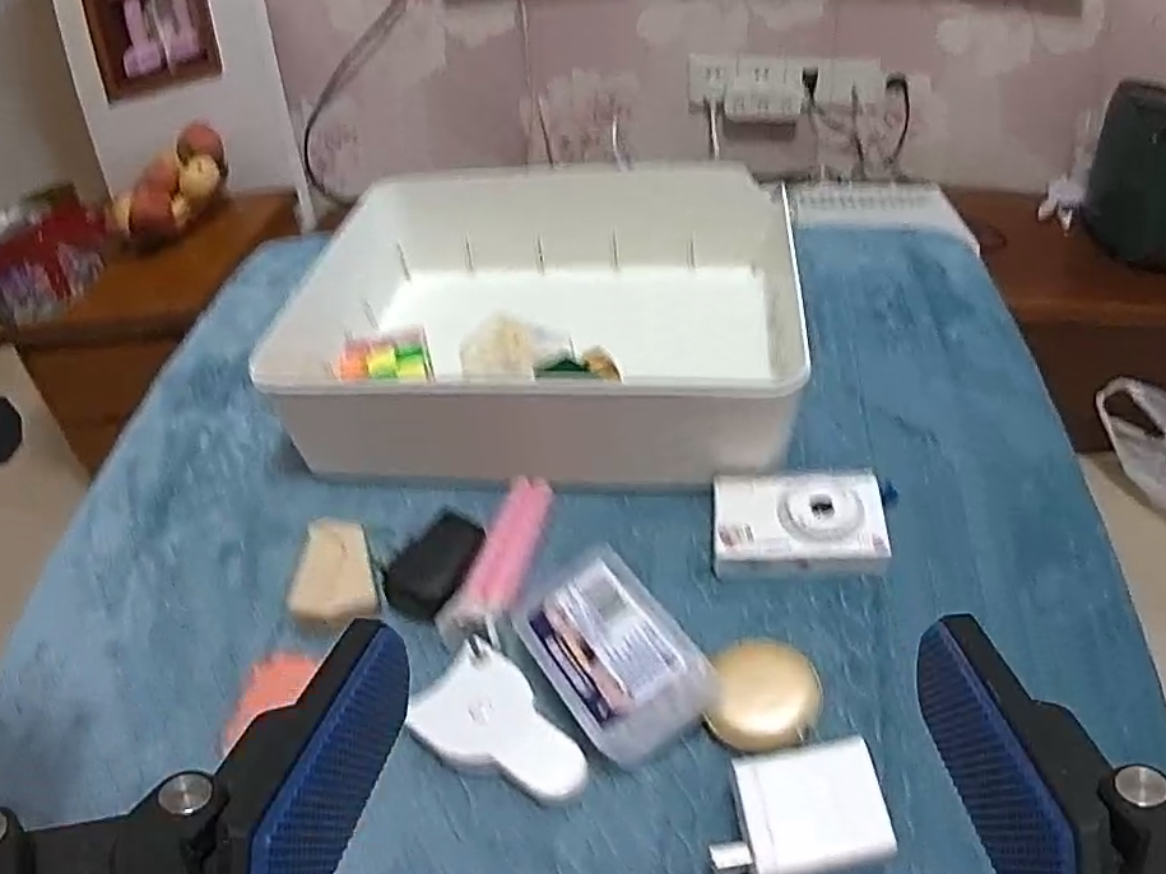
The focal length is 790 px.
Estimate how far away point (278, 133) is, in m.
1.22
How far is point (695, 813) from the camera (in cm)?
30.1
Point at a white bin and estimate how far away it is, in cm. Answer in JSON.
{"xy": [528, 429], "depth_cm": 40.8}
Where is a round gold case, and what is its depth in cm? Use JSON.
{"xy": [763, 693], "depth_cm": 32.6}
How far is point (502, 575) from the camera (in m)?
0.37
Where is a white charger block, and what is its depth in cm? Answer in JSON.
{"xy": [814, 812], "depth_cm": 27.2}
